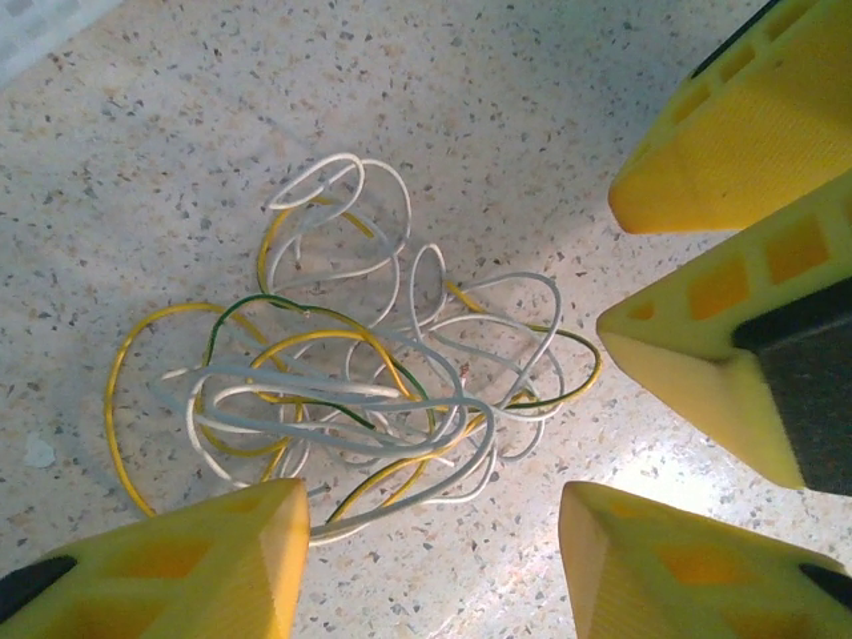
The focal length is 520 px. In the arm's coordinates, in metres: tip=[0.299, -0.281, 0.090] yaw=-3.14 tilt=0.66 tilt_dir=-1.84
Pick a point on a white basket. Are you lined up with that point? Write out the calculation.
White basket: pixel (33, 25)
Spot straight below the gripper: (386, 464)
Offset right in the picture ≈ -0.103 m
Offset up in the picture ≈ 0.121 m
Picture right, in the arm's axes = (cos(yaw), sin(yaw)) = (cos(-3.14), sin(-3.14)) = (-1.000, -0.002)
Picture up, in the arm's axes = (-sin(yaw), cos(yaw)) = (0.002, -1.000)
Move = offset right × picture right + offset up × picture up = -0.103 × (-1.000, -0.002) + 0.121 × (0.002, -1.000) = (0.103, -0.121) m
Target = tip + move = (0.299, -0.281) + (0.103, -0.121) = (0.402, -0.402) m
Length of the move = √(0.103² + (-0.121)²) = 0.159 m
Lined up (within 0.02 m)? 0.159 ≥ 0.02, so no
